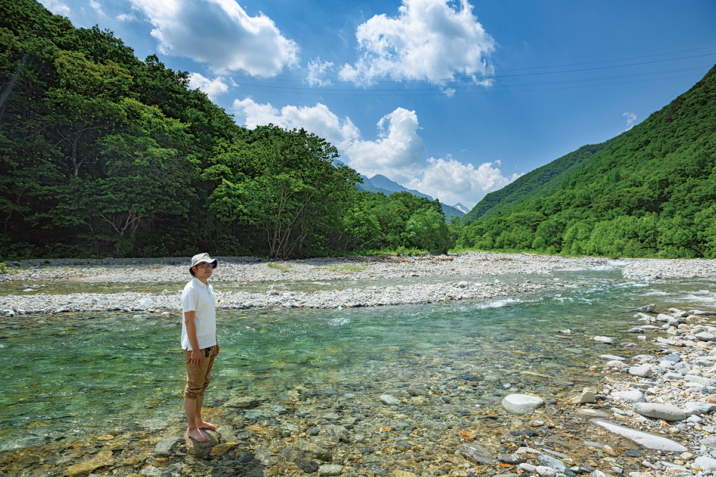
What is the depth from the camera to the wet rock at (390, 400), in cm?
444.5
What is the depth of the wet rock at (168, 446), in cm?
322.9
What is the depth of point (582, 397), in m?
4.207
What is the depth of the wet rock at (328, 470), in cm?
295.7
